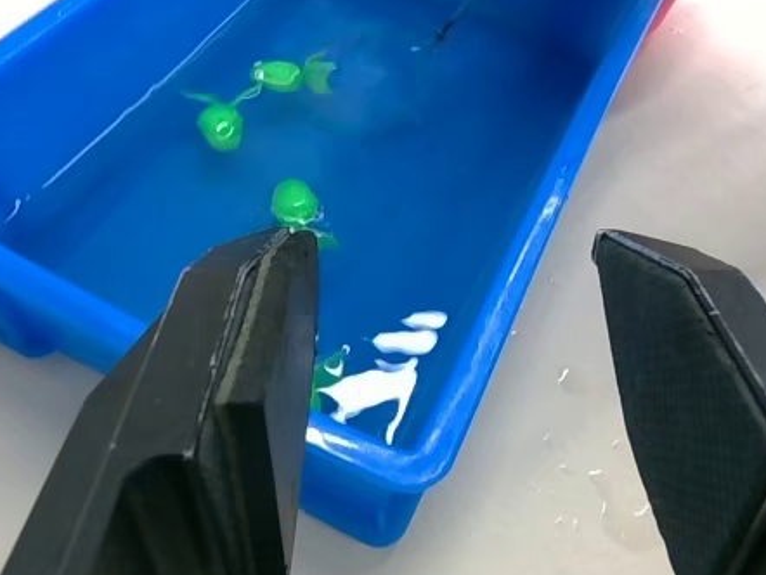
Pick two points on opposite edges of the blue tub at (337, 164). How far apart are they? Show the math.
Actual size ≈ 17.2 cm
Edge pixels: (26, 24), (539, 255)
Apparent size = √((539 - 26)² + (255 - 24)²) = 563 px
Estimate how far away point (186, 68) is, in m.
0.29
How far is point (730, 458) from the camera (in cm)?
6.3
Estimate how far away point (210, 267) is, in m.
0.07
